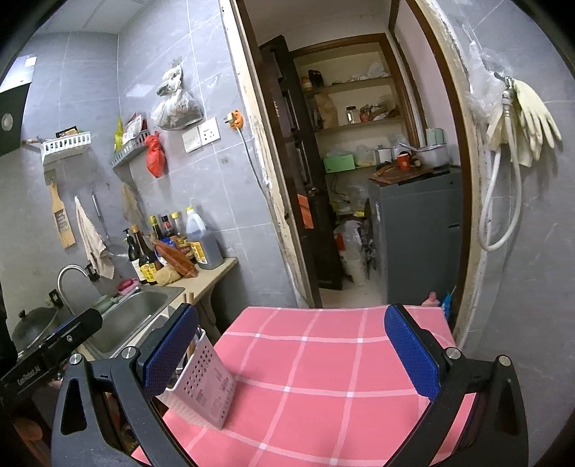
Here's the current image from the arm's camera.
Need depth of the spot at x=254, y=232 from the camera.
a. 8.0 centimeters b. 17.4 centimeters c. 37.6 centimeters d. 81.5 centimeters
=> d
Is the cloth @ x=323, y=377 or is the holder @ x=203, y=388 the farther one from the camera?
a. the cloth b. the holder
=> a
Is the spot at x=199, y=92 set back farther from the camera than the spot at x=297, y=104?
a. No b. Yes
=> a
Compare the depth of the spot at x=117, y=282 and the spot at x=196, y=416. Which is farther?
a. the spot at x=196, y=416 b. the spot at x=117, y=282
=> b
Estimate the camera's range to the spot at x=234, y=305.
a. 68.3 centimeters b. 101.2 centimeters
=> b
